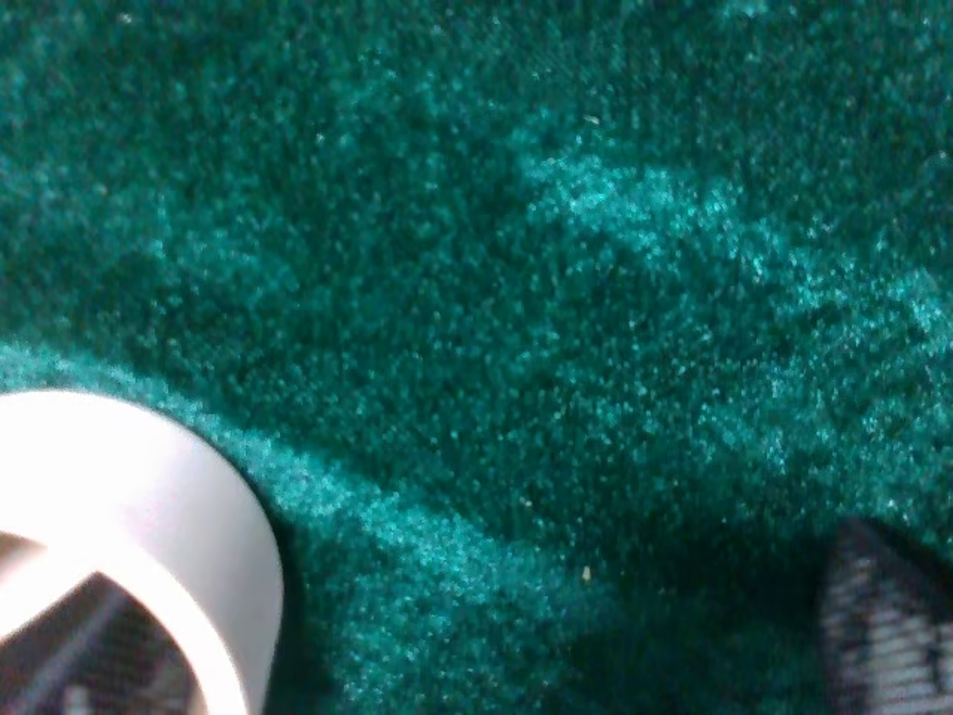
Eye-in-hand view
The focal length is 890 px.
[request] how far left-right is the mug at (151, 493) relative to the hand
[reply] 3.9 centimetres left, roughly.
